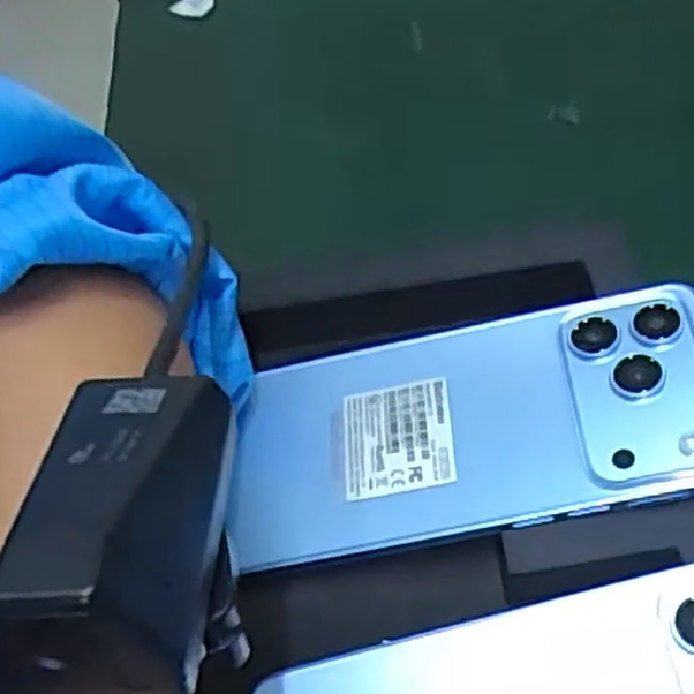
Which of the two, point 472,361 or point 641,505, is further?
point 472,361

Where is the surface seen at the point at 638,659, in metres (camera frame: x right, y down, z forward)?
(0.076, 0.082, 0.213)

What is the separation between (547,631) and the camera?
0.226 metres

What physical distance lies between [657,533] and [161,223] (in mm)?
169

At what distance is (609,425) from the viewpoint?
255mm

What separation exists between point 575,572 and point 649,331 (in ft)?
0.273

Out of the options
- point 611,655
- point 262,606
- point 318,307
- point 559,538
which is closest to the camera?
point 611,655

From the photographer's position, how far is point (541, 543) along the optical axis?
0.806 ft

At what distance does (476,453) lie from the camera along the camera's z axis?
26.8 centimetres

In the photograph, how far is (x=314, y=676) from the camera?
23.9 cm

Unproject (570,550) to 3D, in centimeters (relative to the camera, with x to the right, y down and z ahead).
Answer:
(6.5, 6.0, 24.2)

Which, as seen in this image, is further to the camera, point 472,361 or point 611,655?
point 472,361

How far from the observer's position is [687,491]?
23.9 centimetres

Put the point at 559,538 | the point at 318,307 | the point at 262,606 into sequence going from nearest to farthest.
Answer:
the point at 559,538, the point at 262,606, the point at 318,307

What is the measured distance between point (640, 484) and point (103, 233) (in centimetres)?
16.2

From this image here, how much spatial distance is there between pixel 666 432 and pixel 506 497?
0.052 meters

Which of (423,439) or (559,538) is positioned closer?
(559,538)

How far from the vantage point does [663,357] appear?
26.3cm

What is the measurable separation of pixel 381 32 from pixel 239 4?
0.285ft

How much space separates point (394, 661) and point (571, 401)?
0.096 meters

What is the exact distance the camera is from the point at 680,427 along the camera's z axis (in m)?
0.246

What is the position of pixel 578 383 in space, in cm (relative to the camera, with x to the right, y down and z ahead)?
(7.4, 1.2, 27.0)

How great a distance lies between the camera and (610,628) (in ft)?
0.724
